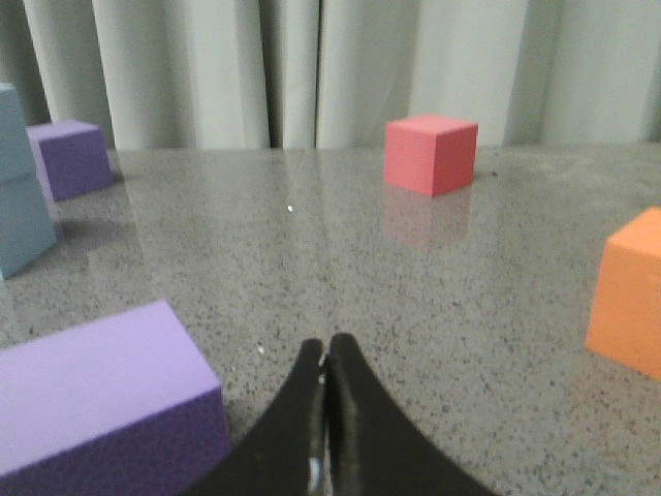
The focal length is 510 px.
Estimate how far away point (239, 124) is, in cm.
62.5
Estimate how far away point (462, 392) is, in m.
0.236
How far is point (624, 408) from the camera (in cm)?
22.5
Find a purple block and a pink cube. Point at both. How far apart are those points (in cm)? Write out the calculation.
Purple block: at (69, 152), depth ≈ 47.0 cm
Pink cube: at (430, 149), depth ≈ 44.6 cm
Gap in the image plane ≈ 32.6 cm
Depth gap = 47.0 − 44.6 = 2.4 cm
Straight-line distance = √(gap in the image plane² + depth gap²) = √(32.6² + 2.4²) = 32.7 cm
